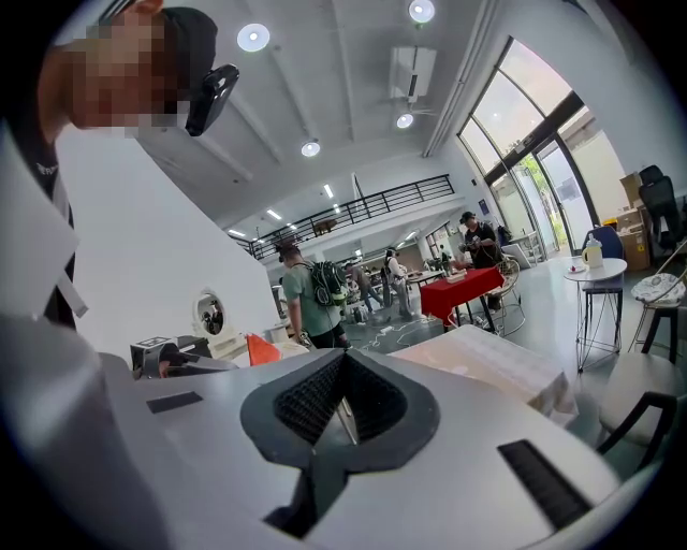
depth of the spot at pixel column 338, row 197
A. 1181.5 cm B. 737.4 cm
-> B.
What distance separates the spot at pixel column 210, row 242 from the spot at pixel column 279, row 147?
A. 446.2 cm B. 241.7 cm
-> A.
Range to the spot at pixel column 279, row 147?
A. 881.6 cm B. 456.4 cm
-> B.
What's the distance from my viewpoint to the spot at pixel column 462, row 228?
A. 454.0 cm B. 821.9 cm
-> A.
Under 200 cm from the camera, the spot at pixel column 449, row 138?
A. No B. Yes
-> A.
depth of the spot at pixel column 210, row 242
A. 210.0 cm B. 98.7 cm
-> A.
